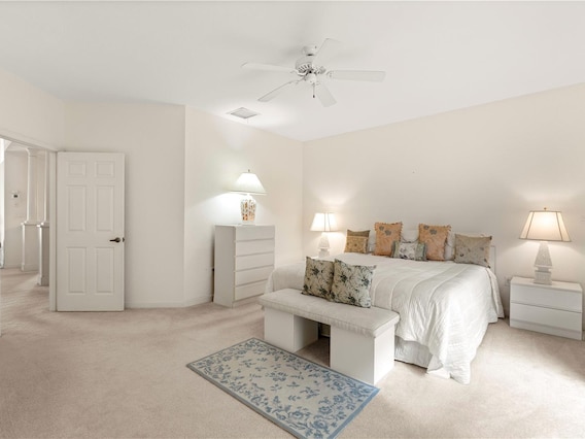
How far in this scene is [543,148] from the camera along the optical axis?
3.65 metres

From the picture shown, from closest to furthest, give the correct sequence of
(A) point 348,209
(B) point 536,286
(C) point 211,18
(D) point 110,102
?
(C) point 211,18, (B) point 536,286, (D) point 110,102, (A) point 348,209

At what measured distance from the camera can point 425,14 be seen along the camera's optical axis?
2.23 meters

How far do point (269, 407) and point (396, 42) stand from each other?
2.91 m

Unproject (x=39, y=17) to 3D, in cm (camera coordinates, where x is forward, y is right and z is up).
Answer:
(226, -186, 149)

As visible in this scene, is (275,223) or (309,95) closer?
(309,95)

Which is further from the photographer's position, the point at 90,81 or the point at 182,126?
the point at 182,126

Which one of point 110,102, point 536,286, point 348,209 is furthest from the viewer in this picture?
point 348,209

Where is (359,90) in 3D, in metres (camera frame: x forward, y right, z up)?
(3.57, 0.77, 1.49)

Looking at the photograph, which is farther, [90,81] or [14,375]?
[90,81]

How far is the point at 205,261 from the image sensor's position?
440cm

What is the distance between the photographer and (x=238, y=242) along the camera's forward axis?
13.6 feet

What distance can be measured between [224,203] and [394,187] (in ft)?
8.70

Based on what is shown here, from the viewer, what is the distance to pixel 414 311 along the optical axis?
2.48 meters

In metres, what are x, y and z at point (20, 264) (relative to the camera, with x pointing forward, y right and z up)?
(6.53, -5.82, -0.96)

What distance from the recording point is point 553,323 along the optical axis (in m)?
3.21

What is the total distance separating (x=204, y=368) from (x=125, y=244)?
2.31 metres

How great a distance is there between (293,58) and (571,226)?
3.50m

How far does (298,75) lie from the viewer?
9.90 feet

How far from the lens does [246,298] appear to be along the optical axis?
430 cm

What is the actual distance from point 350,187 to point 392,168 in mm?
789

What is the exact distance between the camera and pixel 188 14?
223 centimetres

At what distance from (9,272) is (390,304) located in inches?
287
